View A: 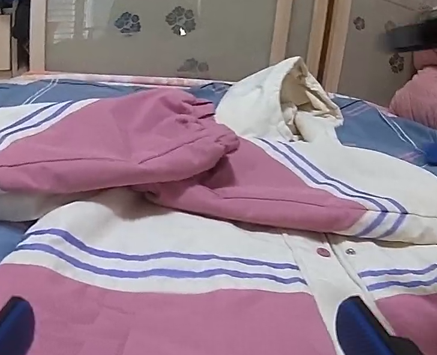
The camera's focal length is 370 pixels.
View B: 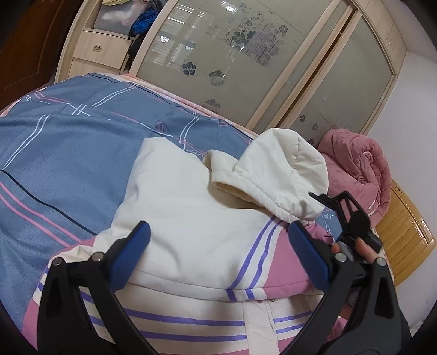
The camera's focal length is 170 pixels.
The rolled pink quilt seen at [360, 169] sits 68 centimetres from the camera.
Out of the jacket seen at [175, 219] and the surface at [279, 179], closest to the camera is the jacket seen at [175, 219].
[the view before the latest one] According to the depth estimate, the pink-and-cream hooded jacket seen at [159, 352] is 19 centimetres from the camera.
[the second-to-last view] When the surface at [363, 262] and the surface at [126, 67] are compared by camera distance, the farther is the surface at [126, 67].
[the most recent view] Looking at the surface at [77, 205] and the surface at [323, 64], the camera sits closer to the surface at [77, 205].
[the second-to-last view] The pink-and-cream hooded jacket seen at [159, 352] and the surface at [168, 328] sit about 2 centimetres from each other.
